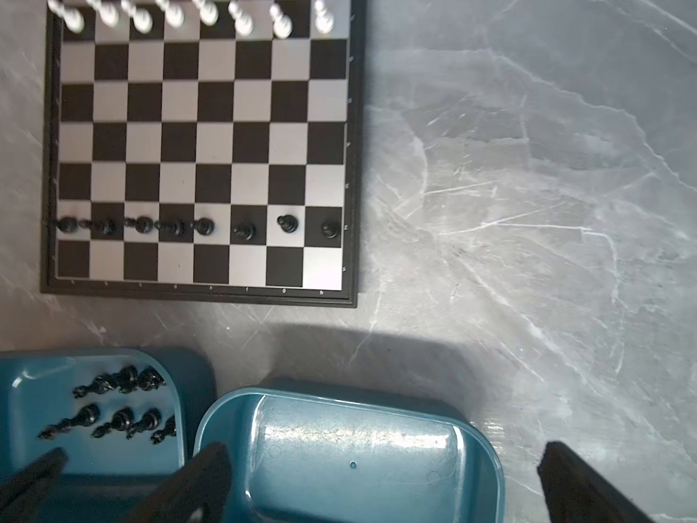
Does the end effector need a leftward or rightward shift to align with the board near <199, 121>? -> I'm going with left.
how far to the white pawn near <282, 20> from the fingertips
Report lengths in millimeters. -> The white pawn near <282, 20> is 339 millimeters away.
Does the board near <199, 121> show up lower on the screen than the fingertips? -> No.
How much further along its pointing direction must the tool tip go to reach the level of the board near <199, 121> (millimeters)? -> About 271 millimeters.
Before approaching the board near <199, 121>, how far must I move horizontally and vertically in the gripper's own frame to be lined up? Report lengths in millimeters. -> Move 170 millimeters left and 73 millimeters up.
